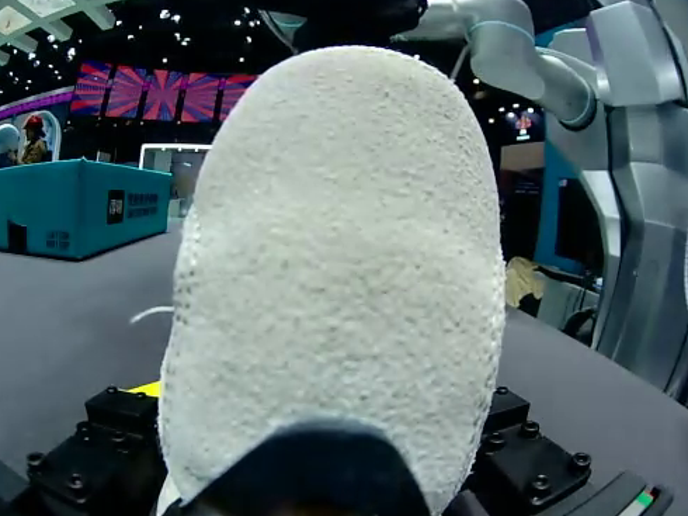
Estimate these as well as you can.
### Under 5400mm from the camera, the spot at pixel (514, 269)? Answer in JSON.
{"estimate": true}

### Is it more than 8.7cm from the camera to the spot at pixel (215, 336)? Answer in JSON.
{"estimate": false}

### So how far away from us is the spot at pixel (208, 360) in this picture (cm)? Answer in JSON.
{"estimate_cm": 4.6}

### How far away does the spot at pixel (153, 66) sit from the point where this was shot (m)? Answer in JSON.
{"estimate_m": 3.737}

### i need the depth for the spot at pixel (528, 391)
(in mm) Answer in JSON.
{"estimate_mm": 167}

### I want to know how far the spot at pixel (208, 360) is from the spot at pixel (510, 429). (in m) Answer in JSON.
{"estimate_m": 0.083}

